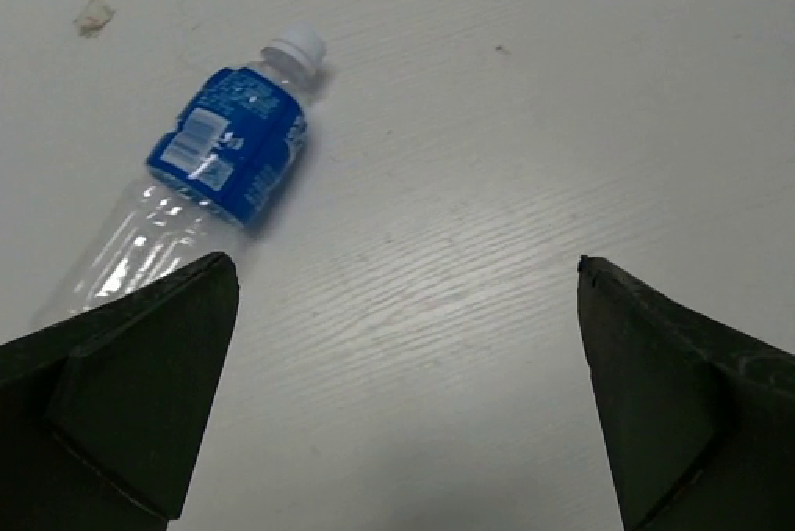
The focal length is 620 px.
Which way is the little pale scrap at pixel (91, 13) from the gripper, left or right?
left
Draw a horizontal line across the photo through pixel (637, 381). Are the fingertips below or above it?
above
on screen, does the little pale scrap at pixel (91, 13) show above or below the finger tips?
above
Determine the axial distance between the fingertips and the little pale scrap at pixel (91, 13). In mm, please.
approx. 264 mm
